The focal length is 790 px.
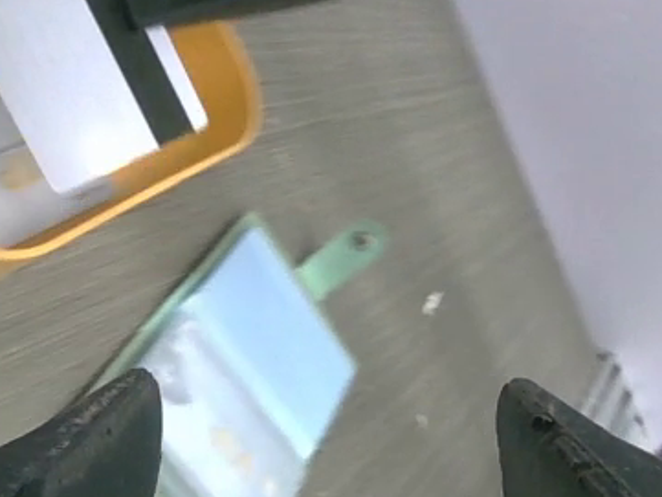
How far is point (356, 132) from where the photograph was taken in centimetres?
52.4

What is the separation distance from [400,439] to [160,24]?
0.278 m

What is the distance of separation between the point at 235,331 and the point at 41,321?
0.092 m

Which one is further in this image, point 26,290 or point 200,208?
point 200,208

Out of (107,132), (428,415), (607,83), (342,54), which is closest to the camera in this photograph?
(107,132)

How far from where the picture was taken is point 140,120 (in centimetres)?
24.7

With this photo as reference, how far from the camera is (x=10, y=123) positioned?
297 mm

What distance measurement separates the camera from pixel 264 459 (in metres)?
0.335

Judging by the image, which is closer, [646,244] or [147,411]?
[147,411]

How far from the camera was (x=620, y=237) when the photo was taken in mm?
755

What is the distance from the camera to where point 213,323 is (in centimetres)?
34.2

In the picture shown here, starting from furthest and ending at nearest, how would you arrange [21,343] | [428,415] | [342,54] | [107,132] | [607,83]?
1. [607,83]
2. [342,54]
3. [428,415]
4. [21,343]
5. [107,132]

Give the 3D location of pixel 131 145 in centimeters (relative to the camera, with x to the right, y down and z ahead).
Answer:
(-6.1, -3.1, 24.6)

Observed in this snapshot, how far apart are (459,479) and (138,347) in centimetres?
24.9

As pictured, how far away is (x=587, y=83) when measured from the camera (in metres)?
0.733

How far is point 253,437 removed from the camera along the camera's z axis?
13.16 inches

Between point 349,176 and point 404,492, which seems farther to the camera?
point 349,176

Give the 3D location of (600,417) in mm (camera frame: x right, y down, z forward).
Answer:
(247, 155, 714)

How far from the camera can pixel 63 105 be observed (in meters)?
0.237

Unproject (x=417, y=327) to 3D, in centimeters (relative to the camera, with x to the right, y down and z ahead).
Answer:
(5.4, 5.0, 49.9)

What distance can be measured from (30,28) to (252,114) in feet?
0.437

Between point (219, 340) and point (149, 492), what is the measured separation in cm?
20.5

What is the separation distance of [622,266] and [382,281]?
372 millimetres
